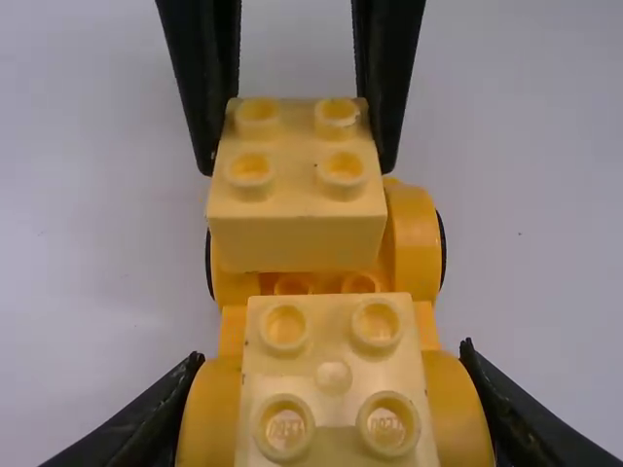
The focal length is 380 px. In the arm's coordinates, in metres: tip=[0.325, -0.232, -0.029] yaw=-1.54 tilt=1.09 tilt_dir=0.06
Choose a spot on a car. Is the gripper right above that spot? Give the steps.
Car: at (416, 238)
Spot straight below the gripper: (321, 374)
Offset right in the picture ≈ 0.024 m
Offset up in the picture ≈ 0.025 m
Picture right, in the arm's axes = (cos(yaw), sin(yaw)) = (cos(-1.54), sin(-1.54)) = (0.031, -1.000)
Picture up, in the arm's axes = (-sin(yaw), cos(yaw)) = (1.000, 0.031)
Move = offset right · picture right + offset up · picture up = 0.024 · (0.031, -1.000) + 0.025 · (1.000, 0.031) = (0.026, -0.023) m
Goal = tip + move = (0.325, -0.232) + (0.026, -0.023) = (0.351, -0.255) m
Length of the move = √(0.026² + (-0.023)²) = 0.035 m
Lined up (within 0.02 m)? 0.035 ≥ 0.02, so no
